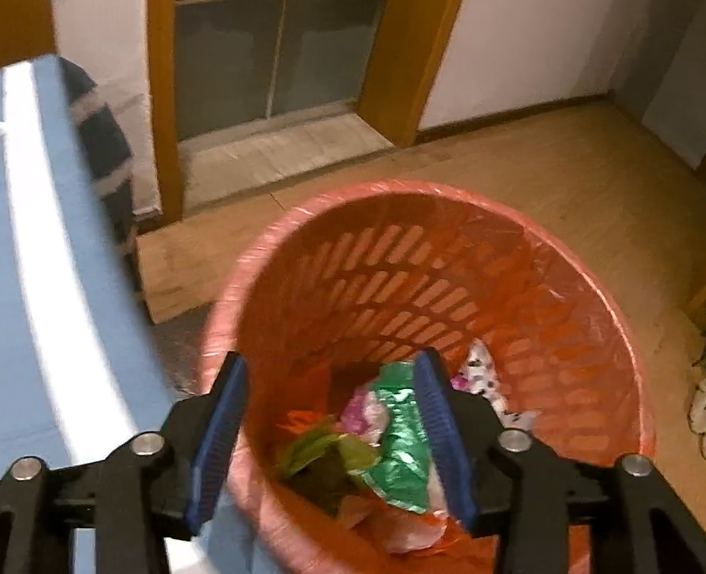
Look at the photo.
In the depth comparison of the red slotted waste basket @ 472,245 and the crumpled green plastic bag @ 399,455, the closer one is the crumpled green plastic bag.
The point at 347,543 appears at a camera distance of 0.18 m.
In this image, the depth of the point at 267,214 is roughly 1.33 m.
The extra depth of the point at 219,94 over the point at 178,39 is 0.26 m.
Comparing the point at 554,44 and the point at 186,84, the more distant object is the point at 554,44.
